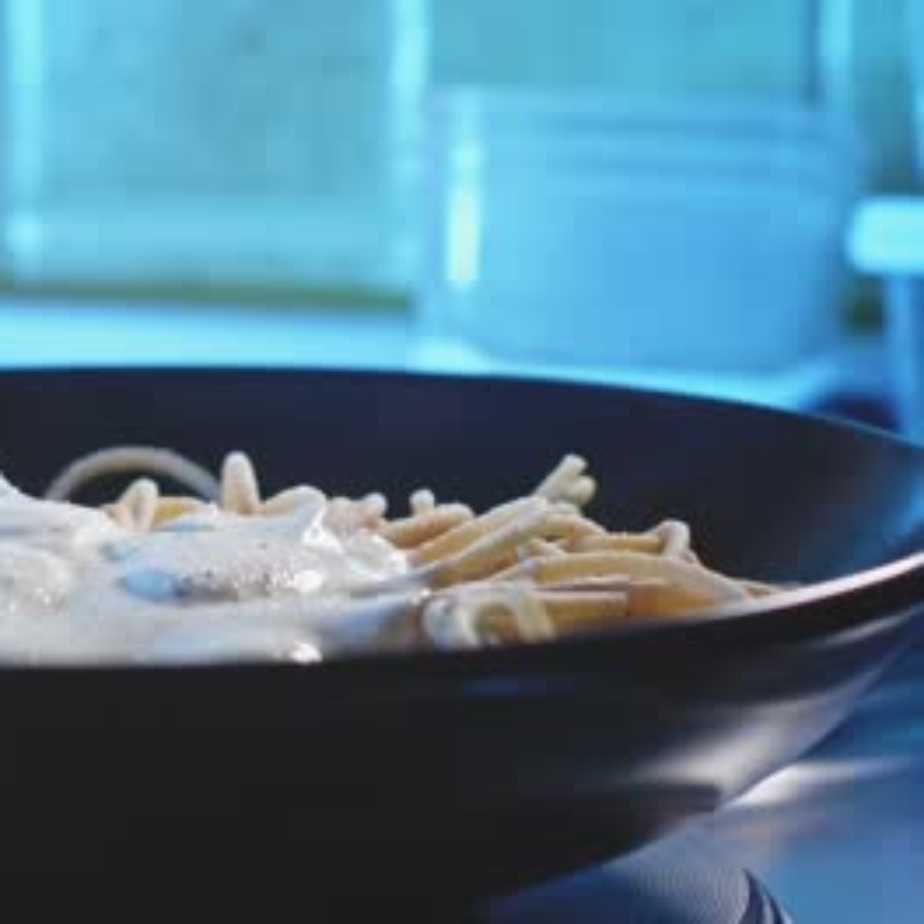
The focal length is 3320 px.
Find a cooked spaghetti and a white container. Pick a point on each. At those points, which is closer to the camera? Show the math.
Cooked spaghetti: at (110, 575), depth ≈ 51.2 cm
White container: at (635, 229), depth ≈ 111.8 cm
Compare the depths: 51.2 < 111.8
Answer: cooked spaghetti
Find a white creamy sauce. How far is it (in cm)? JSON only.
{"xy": [106, 582], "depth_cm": 50.9}
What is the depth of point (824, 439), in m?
0.561
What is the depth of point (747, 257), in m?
1.123
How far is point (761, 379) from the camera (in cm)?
113.6
